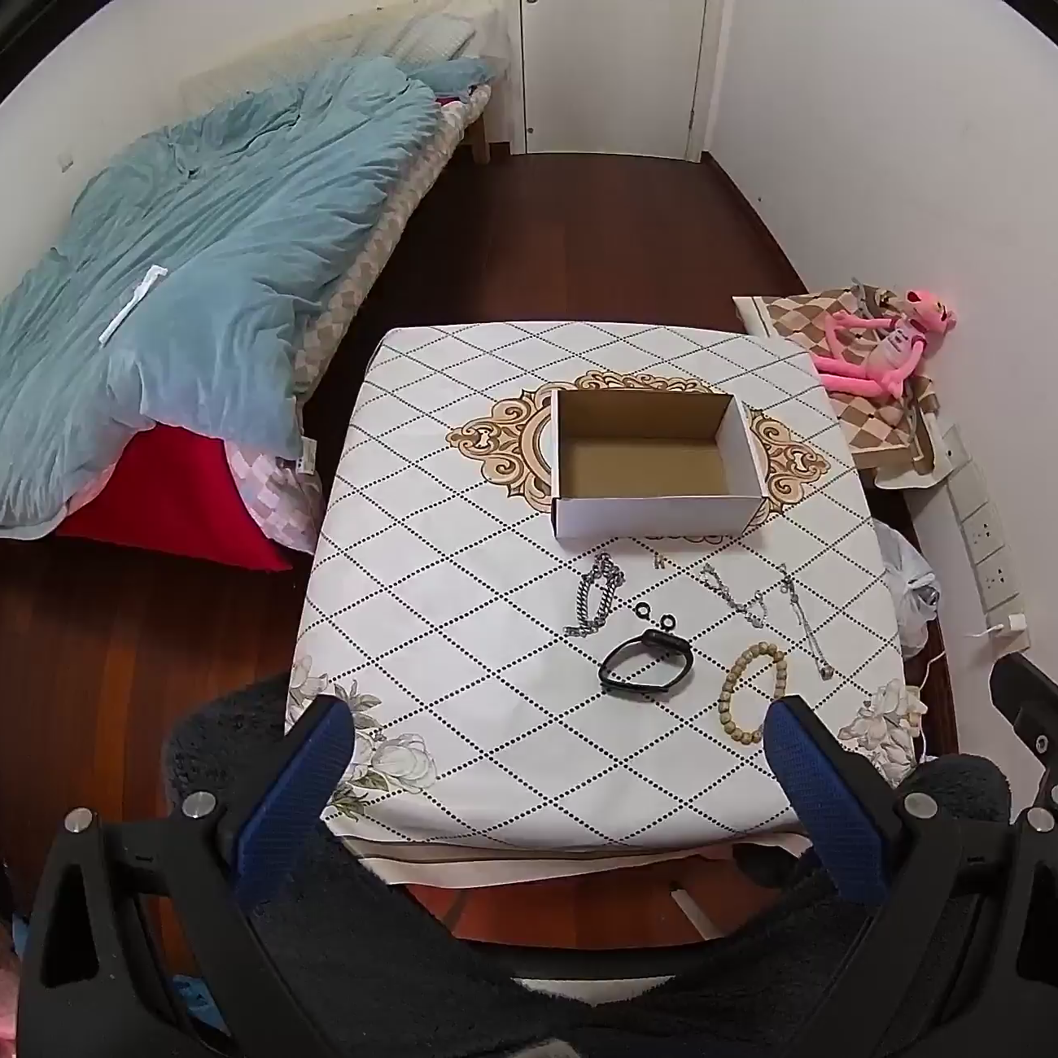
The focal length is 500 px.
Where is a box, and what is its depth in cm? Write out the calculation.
Location: (640, 461)
Opposite edges: (552, 464), (756, 460)
Apparent size = sqrt((756 - 552)**2 + (464 - 460)**2) = 204 px
True size ~ 19.4 cm
Depth = focal length * true size / apparent size = 500 * 19.4 / 204 = 47.5 cm
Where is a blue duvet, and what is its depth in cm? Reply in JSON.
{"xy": [255, 200], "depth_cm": 59.5}
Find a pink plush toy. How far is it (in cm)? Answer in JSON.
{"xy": [884, 373], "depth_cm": 72.1}
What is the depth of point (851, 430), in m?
0.794
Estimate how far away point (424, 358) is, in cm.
55.6
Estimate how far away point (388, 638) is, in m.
0.408
